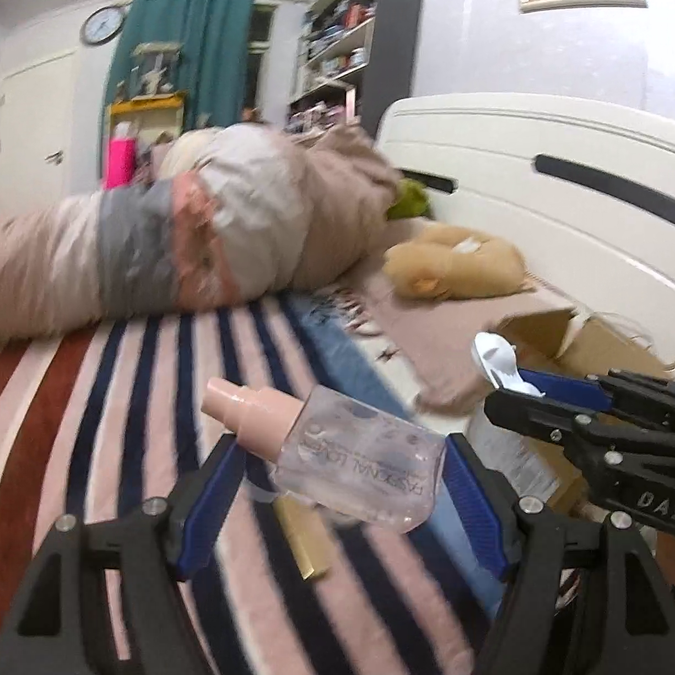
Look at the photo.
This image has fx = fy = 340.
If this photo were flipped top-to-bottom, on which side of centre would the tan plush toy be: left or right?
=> Right
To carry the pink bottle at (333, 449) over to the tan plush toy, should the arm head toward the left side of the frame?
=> No
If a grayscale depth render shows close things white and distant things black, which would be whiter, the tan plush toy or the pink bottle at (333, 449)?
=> The pink bottle
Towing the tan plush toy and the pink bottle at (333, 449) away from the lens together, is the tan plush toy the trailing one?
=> No
